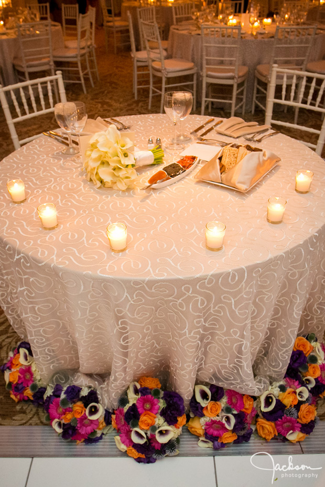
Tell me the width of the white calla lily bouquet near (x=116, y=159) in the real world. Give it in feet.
~0.7 ft
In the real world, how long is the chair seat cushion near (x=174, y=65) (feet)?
~1.1 ft
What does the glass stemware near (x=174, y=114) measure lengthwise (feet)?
~0.8 ft
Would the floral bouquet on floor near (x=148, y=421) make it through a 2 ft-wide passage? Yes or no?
yes
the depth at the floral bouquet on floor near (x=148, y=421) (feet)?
~6.8 ft
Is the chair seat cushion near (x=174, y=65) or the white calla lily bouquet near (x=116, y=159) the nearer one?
the white calla lily bouquet
